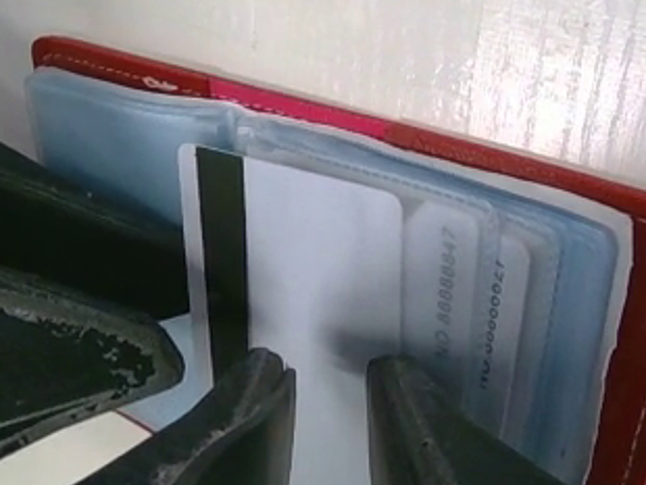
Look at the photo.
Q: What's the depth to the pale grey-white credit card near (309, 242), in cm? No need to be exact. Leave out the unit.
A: 15
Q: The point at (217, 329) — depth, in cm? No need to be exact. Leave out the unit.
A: 17
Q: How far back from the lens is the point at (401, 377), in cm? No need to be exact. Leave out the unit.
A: 12
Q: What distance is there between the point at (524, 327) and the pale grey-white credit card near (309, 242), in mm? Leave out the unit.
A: 42
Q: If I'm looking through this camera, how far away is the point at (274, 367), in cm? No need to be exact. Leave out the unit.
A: 13
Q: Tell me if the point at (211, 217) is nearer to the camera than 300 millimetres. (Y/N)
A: Y
